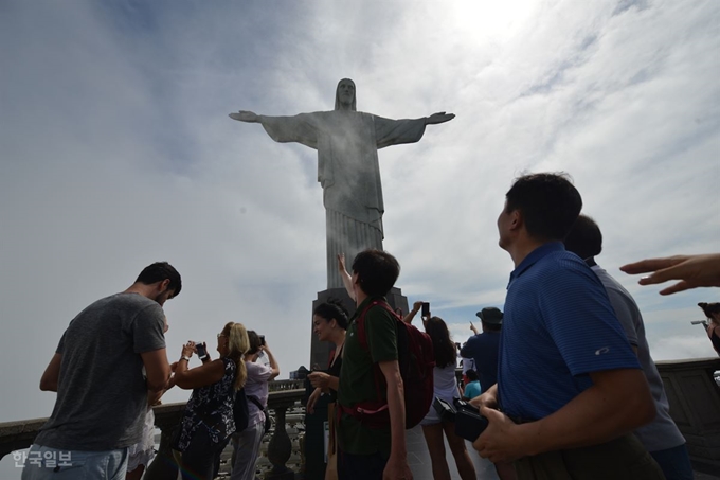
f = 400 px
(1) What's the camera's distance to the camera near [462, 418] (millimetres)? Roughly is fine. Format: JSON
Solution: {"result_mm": 1098}
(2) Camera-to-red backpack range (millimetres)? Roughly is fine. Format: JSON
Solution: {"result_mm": 1583}
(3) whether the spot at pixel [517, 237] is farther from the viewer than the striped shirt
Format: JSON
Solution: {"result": true}
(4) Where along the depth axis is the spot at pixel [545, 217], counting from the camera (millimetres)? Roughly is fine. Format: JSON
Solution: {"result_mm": 1162}
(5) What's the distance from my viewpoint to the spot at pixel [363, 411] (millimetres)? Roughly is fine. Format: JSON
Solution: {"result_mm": 1526}
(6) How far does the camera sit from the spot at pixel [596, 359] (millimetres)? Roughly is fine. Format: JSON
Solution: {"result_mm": 884}
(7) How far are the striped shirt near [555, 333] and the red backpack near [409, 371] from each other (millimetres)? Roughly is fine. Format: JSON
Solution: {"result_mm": 746}
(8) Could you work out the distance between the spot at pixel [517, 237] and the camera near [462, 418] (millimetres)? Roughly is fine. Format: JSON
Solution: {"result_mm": 536}
